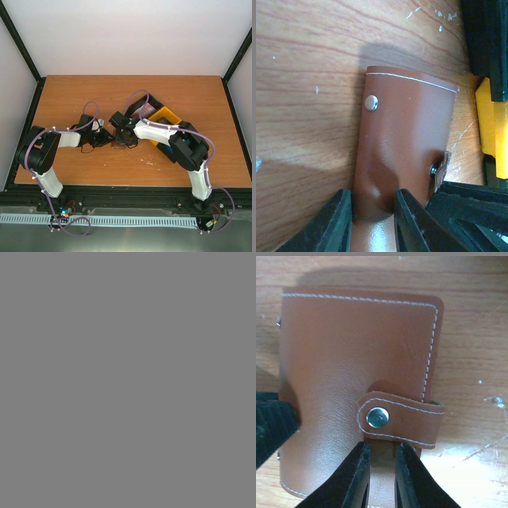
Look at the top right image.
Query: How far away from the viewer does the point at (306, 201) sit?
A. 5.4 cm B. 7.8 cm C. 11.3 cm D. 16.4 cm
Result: B
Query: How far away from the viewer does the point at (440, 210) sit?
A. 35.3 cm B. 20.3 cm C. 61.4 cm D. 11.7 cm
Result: D
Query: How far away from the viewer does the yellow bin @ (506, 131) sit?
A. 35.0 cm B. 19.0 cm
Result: B
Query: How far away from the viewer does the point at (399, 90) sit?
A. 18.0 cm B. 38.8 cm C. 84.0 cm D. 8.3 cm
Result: D
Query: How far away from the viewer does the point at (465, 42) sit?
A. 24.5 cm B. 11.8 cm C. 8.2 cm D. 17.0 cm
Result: D
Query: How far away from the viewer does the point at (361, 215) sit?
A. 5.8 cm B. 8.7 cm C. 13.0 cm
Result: B
